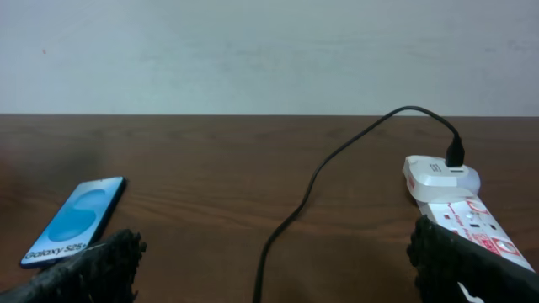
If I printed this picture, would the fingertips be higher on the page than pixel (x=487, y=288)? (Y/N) Y
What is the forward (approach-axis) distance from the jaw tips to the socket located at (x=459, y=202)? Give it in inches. 7.2 in
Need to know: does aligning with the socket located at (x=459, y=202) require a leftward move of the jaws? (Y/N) N
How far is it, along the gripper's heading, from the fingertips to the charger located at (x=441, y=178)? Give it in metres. 0.193 m
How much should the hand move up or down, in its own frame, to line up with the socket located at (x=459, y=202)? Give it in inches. down by 4.3 in
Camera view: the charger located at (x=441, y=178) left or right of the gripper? right
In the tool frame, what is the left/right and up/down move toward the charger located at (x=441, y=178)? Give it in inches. right by 7.7 in and down by 3.3 in
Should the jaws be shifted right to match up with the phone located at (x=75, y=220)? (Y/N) N
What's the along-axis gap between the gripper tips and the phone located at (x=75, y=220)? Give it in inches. 8.2 in
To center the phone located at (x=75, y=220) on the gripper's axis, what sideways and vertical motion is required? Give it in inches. left by 9.8 in and down by 6.2 in
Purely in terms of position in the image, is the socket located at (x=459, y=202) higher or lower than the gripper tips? higher
